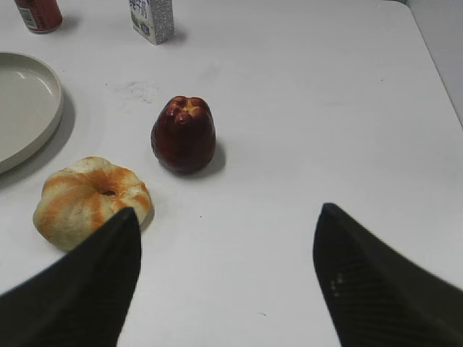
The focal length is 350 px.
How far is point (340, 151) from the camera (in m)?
0.416
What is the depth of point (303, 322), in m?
0.304
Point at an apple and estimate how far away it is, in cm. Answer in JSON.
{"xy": [184, 129], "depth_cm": 34.5}
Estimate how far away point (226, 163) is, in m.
0.403
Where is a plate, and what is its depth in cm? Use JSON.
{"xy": [31, 92], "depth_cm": 44.7}
